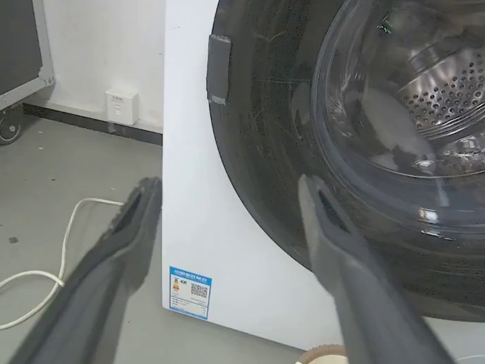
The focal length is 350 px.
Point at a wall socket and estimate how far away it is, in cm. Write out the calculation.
Position in the image: (121, 96)
Edges: (121, 86), (122, 124)
Apparent size = sqrt((122 - 121)^2 + (124 - 86)^2) = 38 px
True size ≈ 11.6 cm
Distance = focal length * true size / apparent size = 350 * 11.6 / 38 = 106.8 cm
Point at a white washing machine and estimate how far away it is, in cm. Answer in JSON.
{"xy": [432, 61], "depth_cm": 33.3}
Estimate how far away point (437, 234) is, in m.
0.36
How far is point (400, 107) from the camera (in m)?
0.36
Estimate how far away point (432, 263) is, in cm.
36.1
